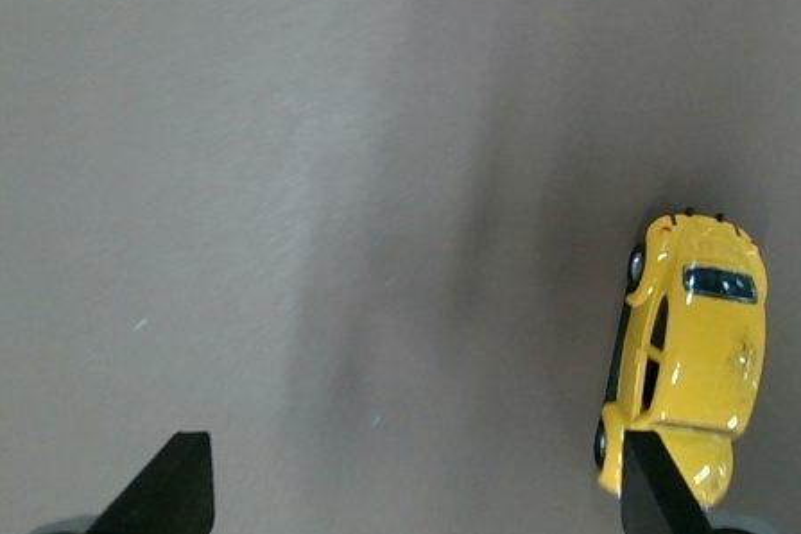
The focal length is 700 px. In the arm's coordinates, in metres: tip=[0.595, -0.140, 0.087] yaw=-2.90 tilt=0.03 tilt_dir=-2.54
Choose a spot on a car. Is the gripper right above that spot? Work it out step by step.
Car: at (694, 344)
Spot straight below the gripper: (427, 328)
Offset right in the picture ~ 0.090 m
Offset up in the picture ~ 0.002 m
Picture right, in the arm's axes = (cos(yaw), sin(yaw)) = (cos(-2.90), sin(-2.90)) = (-0.971, -0.239)
Picture up, in the arm's axes = (-sin(yaw), cos(yaw)) = (0.239, -0.971)
Move = offset right * picture right + offset up * picture up = 0.090 * (-0.971, -0.239) + 0.002 * (0.239, -0.971) = (-0.087, -0.023) m
Goal = tip + move = (0.595, -0.140) + (-0.087, -0.023) = (0.508, -0.163) m
Length of the move = sqrt((-0.087)**2 + (-0.023)**2) = 0.090 m
Lined up (within 0.02 m)? 0.090 >= 0.02, so no
